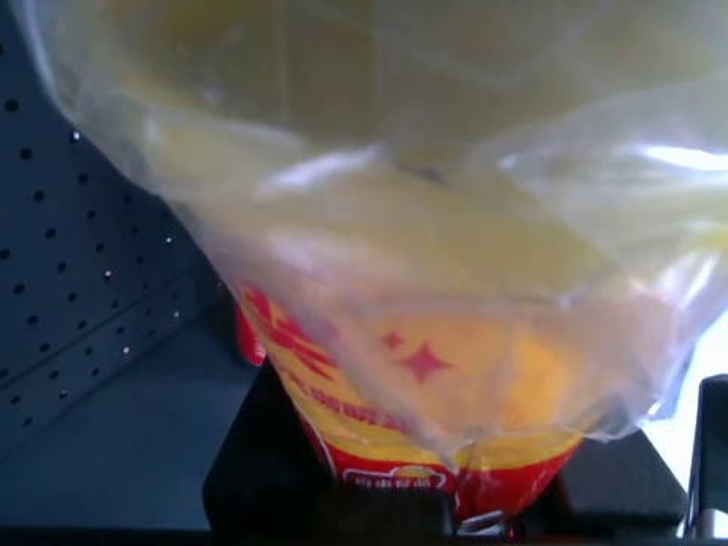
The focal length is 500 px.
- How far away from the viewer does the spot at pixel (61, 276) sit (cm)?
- Approx. 31 centimetres
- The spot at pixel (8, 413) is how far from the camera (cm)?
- Approx. 31 centimetres
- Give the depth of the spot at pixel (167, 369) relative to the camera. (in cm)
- Approx. 38 centimetres
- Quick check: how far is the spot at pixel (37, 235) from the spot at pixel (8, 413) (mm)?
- Approx. 118 millimetres
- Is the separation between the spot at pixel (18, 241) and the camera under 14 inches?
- Yes
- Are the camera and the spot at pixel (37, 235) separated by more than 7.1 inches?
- Yes
